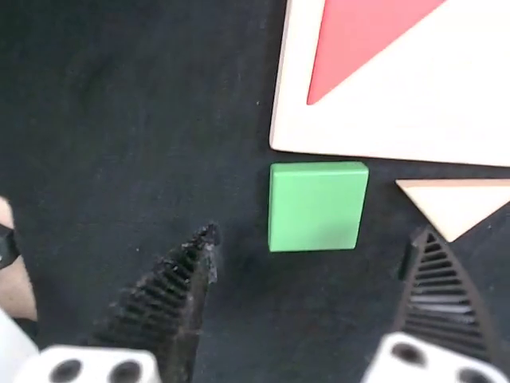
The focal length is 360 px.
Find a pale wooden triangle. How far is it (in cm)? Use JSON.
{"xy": [454, 206], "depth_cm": 15.3}
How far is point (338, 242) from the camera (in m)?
0.152
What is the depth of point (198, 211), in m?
0.147
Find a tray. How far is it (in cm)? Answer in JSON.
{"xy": [414, 120], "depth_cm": 13.5}
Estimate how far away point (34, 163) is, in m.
0.131
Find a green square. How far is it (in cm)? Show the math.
Location: (319, 206)
Edges: (269, 207), (363, 205)
Span in pixels = √((363 − 269)² + (207 − 205)²) = 94 px
Physical span ≈ 3.8 cm
Depth = focal length × physical span ÷ span in pixels = 360 × 3.8 ÷ 94 = 14.6 cm
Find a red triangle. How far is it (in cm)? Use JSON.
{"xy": [358, 41], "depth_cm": 11.9}
